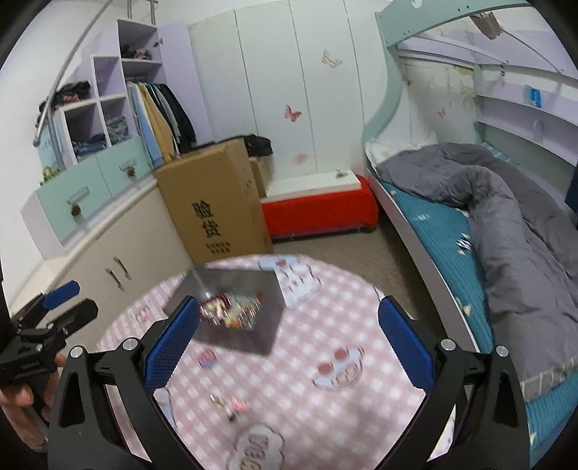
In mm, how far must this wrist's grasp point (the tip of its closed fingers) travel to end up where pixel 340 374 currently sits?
160

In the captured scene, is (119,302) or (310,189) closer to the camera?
(119,302)

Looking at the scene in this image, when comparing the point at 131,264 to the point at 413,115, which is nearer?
the point at 131,264

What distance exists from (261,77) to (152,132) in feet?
2.754

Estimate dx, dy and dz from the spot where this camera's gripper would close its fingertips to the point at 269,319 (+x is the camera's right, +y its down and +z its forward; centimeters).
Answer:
(-2.4, 6.5, 12.8)

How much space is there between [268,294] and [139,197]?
998mm

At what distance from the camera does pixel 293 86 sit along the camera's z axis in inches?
52.65

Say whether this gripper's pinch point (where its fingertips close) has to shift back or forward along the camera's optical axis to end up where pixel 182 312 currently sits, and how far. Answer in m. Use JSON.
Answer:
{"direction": "back", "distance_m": 0.038}

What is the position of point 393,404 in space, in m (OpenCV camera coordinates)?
(0.112, 0.179, 0.167)

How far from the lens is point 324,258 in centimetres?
146.4

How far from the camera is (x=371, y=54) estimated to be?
1.131 metres

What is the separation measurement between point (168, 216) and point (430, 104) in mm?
2030

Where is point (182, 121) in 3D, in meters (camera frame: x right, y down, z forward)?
(-0.739, -0.794, 1.284)

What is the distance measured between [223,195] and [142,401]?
108.9 centimetres

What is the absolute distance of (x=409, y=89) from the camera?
1.237 metres

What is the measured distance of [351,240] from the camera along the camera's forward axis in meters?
1.564

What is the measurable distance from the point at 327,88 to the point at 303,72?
209 mm

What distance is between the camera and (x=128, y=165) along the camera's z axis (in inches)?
36.23

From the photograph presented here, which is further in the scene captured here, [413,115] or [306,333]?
[413,115]

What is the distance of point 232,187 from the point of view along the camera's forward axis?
1040 millimetres

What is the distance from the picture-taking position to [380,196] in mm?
1347

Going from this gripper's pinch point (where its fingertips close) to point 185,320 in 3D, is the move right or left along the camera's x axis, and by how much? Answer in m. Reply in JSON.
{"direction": "left", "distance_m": 0.050}

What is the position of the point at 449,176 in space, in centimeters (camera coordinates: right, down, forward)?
(81.6, -29.7, 88.7)

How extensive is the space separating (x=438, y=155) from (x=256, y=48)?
4.738ft

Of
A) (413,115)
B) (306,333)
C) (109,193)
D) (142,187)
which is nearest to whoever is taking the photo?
(306,333)

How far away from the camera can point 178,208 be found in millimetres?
1106

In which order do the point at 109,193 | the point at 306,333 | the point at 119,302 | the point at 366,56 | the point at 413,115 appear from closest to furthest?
the point at 306,333, the point at 119,302, the point at 109,193, the point at 366,56, the point at 413,115
